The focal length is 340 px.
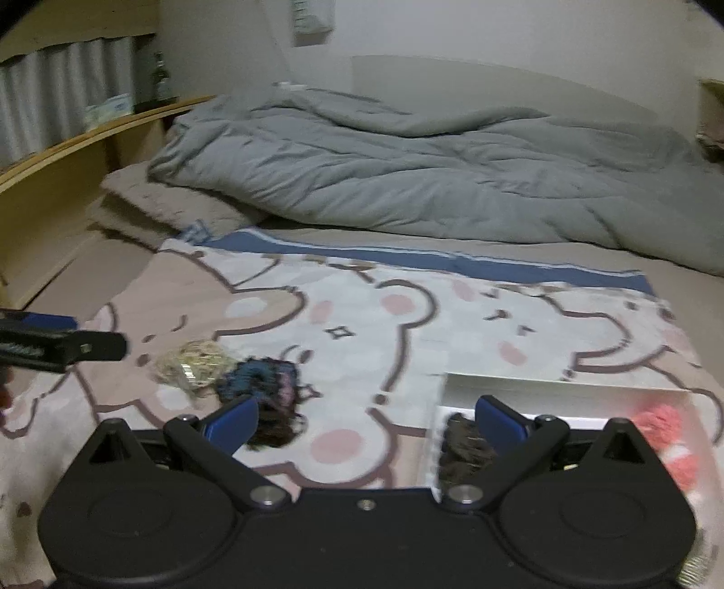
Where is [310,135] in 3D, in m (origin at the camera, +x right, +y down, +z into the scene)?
(-0.150, -0.451, 0.758)

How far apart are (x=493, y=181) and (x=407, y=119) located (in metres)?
0.391

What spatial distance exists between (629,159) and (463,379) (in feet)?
3.113

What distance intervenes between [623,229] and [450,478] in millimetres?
703

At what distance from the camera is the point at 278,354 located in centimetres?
40.1

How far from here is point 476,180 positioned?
669 mm

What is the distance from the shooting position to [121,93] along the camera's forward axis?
83.4 centimetres

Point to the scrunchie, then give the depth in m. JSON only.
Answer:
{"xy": [260, 378], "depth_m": 0.313}

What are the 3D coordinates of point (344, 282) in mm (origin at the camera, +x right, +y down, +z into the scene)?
(-37, -48, 503)

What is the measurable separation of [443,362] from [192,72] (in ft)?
4.766

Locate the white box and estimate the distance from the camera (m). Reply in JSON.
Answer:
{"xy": [543, 390], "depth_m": 0.300}

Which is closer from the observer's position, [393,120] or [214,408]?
[214,408]

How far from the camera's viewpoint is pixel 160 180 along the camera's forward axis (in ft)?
2.037

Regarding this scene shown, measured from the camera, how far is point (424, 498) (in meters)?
0.055

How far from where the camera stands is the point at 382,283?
1.646ft

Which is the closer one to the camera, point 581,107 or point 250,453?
point 250,453

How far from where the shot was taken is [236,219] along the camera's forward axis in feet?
2.305

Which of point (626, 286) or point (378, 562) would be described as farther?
point (626, 286)

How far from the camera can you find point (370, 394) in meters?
0.353
